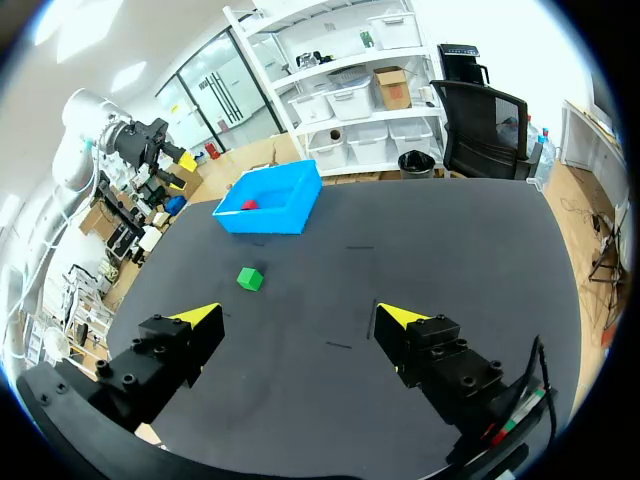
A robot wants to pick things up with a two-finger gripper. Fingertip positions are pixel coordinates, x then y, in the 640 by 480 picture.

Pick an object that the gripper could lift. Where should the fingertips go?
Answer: [[243, 294], [262, 269]]

